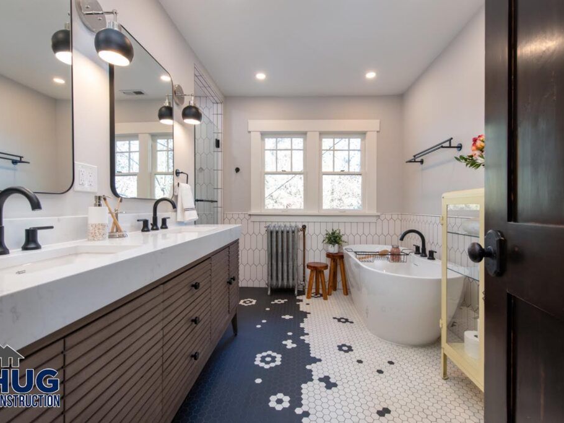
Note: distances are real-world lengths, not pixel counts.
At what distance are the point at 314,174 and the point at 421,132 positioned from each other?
4.30 feet

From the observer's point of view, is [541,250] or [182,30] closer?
[541,250]

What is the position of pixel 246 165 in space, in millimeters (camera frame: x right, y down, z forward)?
(-483, -627, 3281)

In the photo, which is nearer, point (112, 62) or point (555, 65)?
point (555, 65)

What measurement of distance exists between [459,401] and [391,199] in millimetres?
2297

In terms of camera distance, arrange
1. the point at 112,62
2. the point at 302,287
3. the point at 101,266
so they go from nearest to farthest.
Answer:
the point at 101,266, the point at 112,62, the point at 302,287

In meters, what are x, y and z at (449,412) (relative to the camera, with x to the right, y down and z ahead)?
(0.90, 1.08, 1.29)

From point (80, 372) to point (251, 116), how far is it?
314 cm

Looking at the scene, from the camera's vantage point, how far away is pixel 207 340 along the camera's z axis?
1.34 m

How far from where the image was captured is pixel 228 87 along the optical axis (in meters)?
3.02

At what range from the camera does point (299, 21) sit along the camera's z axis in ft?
6.41

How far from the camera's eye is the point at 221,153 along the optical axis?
10.6ft

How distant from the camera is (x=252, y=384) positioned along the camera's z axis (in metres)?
1.46

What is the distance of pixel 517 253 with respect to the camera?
0.55 m

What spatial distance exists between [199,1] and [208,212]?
75.1 inches

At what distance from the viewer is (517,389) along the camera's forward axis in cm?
57

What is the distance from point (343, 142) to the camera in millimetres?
3322

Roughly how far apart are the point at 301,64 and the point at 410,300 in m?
2.43

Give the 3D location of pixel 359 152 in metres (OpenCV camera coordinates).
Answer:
(1.07, -0.81, 3.33)

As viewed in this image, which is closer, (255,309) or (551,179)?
(551,179)

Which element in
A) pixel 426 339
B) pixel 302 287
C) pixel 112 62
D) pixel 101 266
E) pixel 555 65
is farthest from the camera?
pixel 302 287

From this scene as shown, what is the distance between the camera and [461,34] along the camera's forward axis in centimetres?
201

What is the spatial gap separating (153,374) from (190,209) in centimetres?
139
